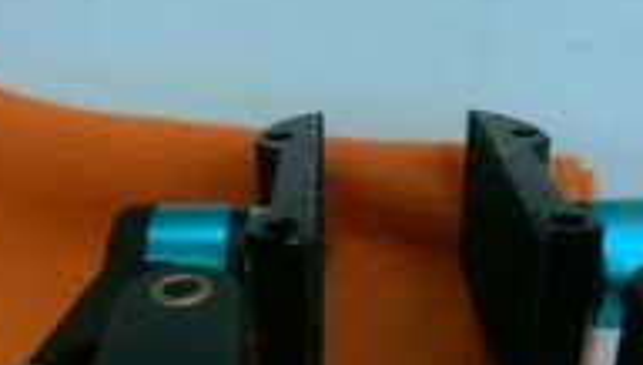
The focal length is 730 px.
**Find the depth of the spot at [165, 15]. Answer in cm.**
13.7 cm

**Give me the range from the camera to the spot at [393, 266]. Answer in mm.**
105 mm

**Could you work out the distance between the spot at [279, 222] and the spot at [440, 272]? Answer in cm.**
3.4 cm

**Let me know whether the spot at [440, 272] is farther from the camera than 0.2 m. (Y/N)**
N

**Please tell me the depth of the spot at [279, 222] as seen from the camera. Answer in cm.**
8.0 cm

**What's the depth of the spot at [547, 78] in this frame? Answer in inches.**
5.1 in

